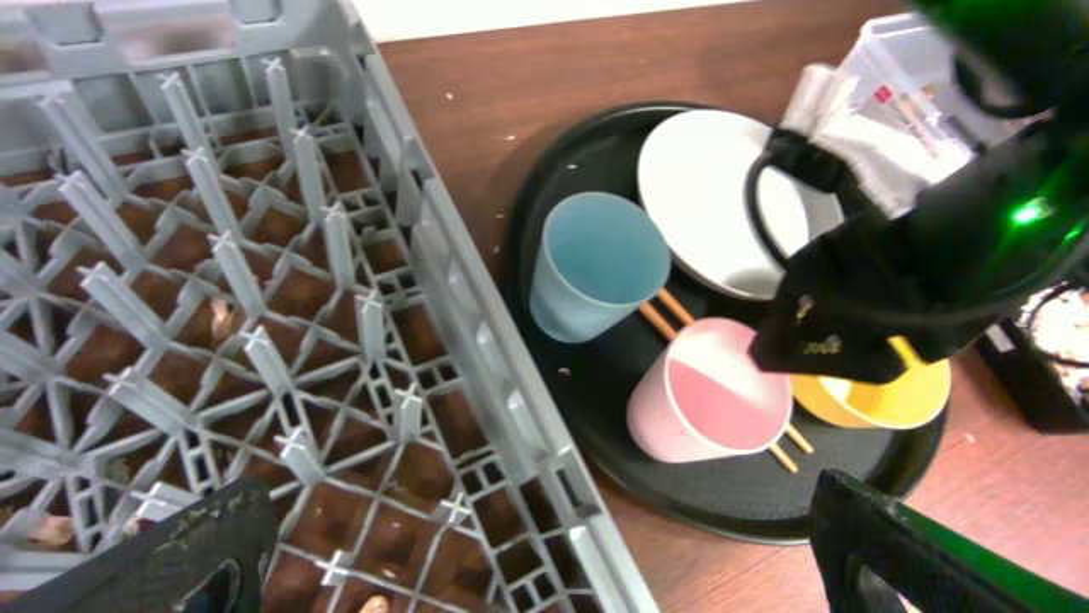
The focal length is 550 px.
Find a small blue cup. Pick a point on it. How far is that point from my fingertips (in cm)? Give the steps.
Where the fingertips would meet: pixel (540, 503), depth ≈ 9.5 cm
Small blue cup: pixel (603, 256), depth ≈ 36.7 cm
Ahead = object depth − fingertip depth = 36.7 − 9.5 = 27.2 cm
Right of the fingertips ≈ 3.9 cm
Down from the fingertips ≈ -6.8 cm
Straight-line distance = √(ahead² + right² + down²) = √(27.2² + 3.9² + (-6.8)²) = 28.3 cm
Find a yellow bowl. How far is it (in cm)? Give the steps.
Position in the image: (897, 406)
Edges: (815, 416), (949, 366)
Size in the image = √((949 − 815)² + (416 − 366)²) = 143 px
Physical size ≈ 10.4 cm
Depth = focal length × physical size / size in the image = 550 × 10.4 / 143 = 40.0 cm
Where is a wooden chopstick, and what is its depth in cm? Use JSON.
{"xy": [655, 320], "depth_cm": 40.1}
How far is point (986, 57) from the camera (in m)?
0.18
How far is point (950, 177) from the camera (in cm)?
22.4
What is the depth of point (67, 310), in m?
0.31
